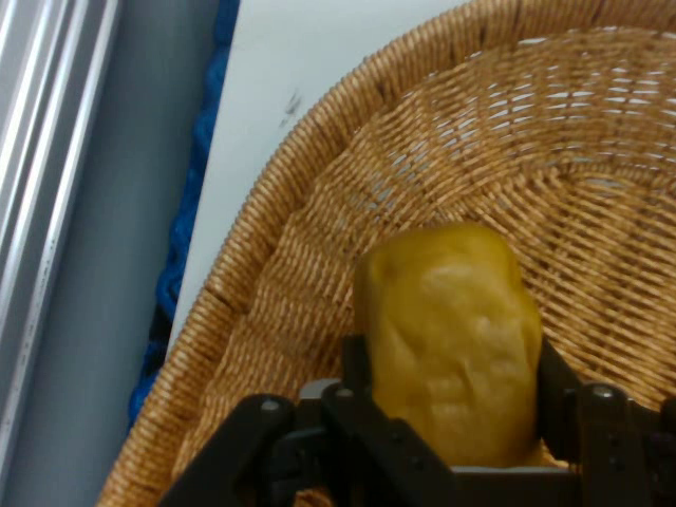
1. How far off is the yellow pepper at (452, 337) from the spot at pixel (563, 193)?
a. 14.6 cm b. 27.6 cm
a.
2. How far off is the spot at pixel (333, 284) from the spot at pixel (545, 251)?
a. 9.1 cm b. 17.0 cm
a.
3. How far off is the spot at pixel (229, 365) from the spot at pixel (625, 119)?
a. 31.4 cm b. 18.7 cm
b.
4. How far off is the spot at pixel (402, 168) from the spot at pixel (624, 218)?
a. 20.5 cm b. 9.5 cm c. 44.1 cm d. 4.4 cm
b.
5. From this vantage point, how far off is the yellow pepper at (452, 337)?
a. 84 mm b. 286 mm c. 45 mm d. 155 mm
d.
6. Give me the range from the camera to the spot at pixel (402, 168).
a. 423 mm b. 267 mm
b.
